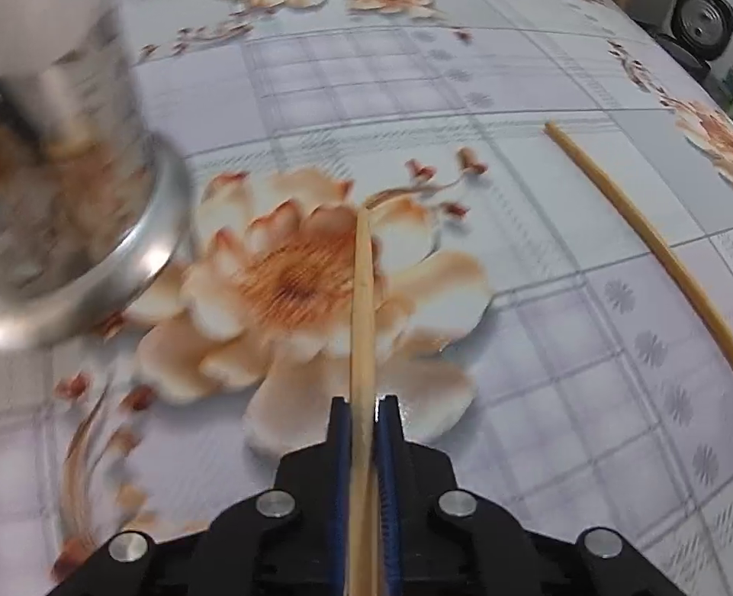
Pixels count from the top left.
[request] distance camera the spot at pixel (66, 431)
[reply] Approximately 118 millimeters
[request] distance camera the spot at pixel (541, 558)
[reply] Approximately 66 millimeters
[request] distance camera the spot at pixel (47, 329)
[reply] Approximately 130 millimeters
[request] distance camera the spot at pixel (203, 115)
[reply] Approximately 200 millimeters
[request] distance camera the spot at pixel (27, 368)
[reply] Approximately 127 millimeters
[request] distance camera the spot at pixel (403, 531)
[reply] Approximately 71 millimeters
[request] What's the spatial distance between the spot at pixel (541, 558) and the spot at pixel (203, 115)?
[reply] Approximately 215 millimeters
